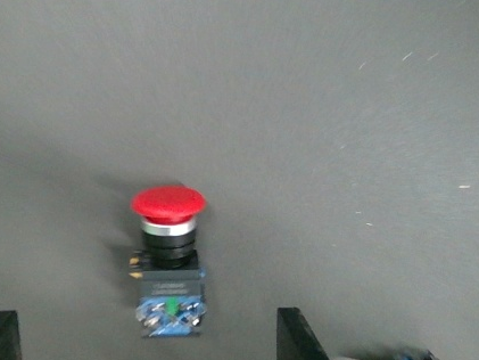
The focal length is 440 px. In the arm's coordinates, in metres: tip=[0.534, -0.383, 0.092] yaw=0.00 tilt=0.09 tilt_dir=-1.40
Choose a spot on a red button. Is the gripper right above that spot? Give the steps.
Red button: pixel (168, 264)
Going straight down, the gripper lands at: (156, 267)
Offset right in the image ≈ 0.007 m
Offset up in the image ≈ 0.001 m
Image right, in the arm's axes = (cos(yaw), sin(yaw)) = (cos(0.00), sin(0.00)) = (1.000, 0.000)
Image up, in the arm's axes = (-sin(yaw), cos(yaw)) = (0.000, 1.000)
Move = offset right * image right + offset up * image up = 0.007 * (1.000, 0.000) + 0.001 * (0.000, 1.000) = (0.007, 0.001) m
New position = tip + move = (0.534, -0.383) + (0.007, 0.001) = (0.541, -0.382) m
Distance to move = sqrt(0.007^2 + 0.001^2) = 0.007 m
Lined up (within 0.02 m)? 0.007 < 0.02, so yes
